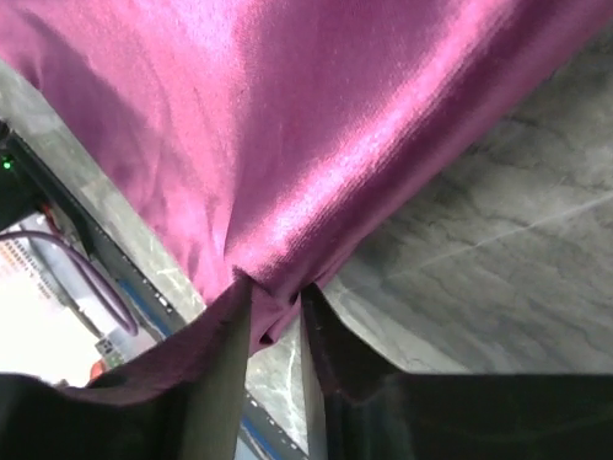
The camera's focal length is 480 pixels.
1. What's the distance from my viewpoint to the spot at pixel (188, 198)? Reply in plain English.
The range from the camera to the spot at pixel (188, 198) is 19.0 cm.
2. Who's closer to the camera, the spot at pixel (301, 269) or the spot at pixel (358, 116)? Reply in plain English.
Of the spot at pixel (301, 269) and the spot at pixel (358, 116), the camera is closer to the spot at pixel (358, 116).
3. The spot at pixel (423, 298) is how far from the camera? Reply in plain English.
The depth of the spot at pixel (423, 298) is 12.9 cm.
4. What is the true 3D distance from the spot at pixel (358, 116) to the spot at pixel (301, 269)? Reply in plain English.
The direct distance between the spot at pixel (358, 116) and the spot at pixel (301, 269) works out to 5.0 cm.
5. Work out how far the spot at pixel (517, 358) is from the camera's viewpoint. Reply in plain English.
The z-distance from the camera to the spot at pixel (517, 358) is 11.6 cm.
6. What's the z-distance of the spot at pixel (449, 343) from the camera? Reply in plain English.
The spot at pixel (449, 343) has a depth from the camera of 13.2 cm.
